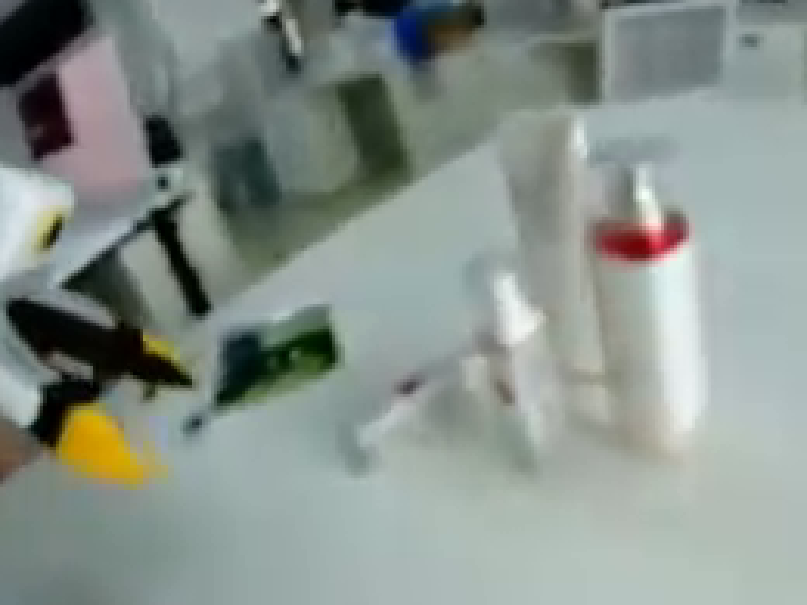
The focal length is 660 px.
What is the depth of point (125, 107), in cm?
66.6
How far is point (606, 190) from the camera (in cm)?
29.4
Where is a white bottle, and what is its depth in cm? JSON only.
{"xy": [644, 255], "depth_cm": 28.9}
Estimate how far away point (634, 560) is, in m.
0.302
